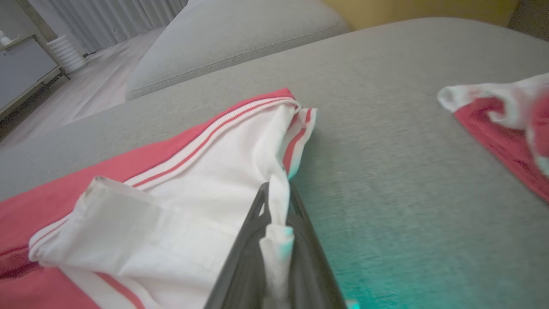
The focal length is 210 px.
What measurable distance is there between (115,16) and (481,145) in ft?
13.283

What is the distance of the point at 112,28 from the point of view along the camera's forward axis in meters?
2.818

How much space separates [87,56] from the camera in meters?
2.942

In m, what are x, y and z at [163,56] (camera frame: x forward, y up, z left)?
(0.490, 0.271, 0.263)

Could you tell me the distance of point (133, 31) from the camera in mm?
2887

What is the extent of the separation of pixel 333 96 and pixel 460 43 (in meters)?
0.156

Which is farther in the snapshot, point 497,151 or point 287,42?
point 287,42

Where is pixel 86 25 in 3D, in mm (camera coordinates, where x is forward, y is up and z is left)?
(2732, 2005, 2578)

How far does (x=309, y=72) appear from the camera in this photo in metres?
0.217

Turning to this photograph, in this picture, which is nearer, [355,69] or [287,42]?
[355,69]

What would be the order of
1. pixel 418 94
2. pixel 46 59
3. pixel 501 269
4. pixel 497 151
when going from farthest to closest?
1. pixel 46 59
2. pixel 418 94
3. pixel 497 151
4. pixel 501 269

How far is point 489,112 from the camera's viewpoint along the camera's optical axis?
0.119 meters

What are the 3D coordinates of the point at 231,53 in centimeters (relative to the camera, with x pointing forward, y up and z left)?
(44.5, 25.0, 9.3)

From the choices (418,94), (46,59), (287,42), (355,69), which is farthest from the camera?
(46,59)

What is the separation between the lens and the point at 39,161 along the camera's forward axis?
0.231 metres

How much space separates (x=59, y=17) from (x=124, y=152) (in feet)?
13.658

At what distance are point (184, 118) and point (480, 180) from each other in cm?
22.7

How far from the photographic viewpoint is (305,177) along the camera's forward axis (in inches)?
5.10

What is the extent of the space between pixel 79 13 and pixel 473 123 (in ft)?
13.872

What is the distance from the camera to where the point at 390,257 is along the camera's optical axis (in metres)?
0.095

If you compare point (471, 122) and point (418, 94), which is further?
point (418, 94)

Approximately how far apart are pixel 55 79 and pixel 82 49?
3.109 feet

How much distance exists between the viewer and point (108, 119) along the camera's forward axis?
0.860 ft
